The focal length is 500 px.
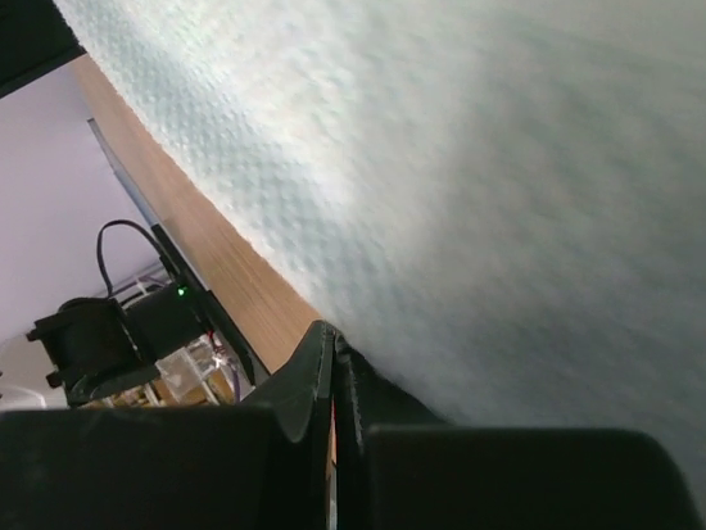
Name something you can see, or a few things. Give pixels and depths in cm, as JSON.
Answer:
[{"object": "towel", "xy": [473, 152], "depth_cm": 7.3}]

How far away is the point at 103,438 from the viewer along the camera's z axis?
33 millimetres

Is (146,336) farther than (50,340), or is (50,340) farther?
(146,336)

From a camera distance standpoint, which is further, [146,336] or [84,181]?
[84,181]

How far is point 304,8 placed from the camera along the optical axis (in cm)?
8.8

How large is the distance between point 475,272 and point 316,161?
0.137 feet

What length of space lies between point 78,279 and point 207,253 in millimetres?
533

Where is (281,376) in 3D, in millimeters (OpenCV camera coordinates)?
(-14, 21, 95)

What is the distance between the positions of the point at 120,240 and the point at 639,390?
0.815 metres

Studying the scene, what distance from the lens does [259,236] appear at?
11.9 cm

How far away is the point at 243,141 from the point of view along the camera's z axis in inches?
4.74

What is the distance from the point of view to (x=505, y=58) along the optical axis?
64 mm

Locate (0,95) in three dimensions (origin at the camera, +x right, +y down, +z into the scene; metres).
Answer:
(-0.135, -0.065, 0.188)

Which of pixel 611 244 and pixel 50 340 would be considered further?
pixel 50 340

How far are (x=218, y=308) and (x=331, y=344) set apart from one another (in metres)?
0.368

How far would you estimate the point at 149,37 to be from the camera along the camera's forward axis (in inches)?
5.61

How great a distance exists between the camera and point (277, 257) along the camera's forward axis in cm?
11.6

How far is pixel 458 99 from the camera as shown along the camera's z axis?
0.234 feet
